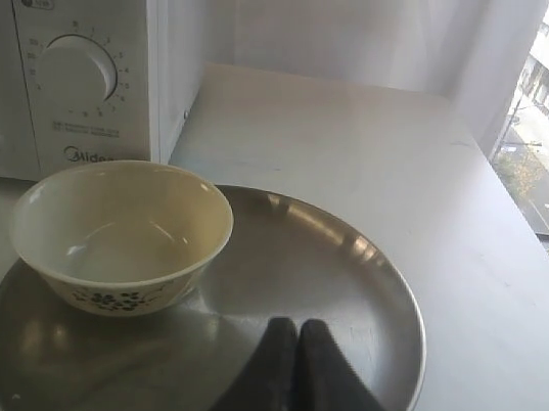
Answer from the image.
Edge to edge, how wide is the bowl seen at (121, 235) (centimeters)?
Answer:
approximately 12.3 centimeters
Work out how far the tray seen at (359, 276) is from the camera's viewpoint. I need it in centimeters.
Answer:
approximately 37.9 centimeters
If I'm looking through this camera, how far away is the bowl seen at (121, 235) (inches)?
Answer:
approximately 14.7 inches
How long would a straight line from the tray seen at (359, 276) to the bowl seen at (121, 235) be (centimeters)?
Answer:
approximately 18.0 centimeters
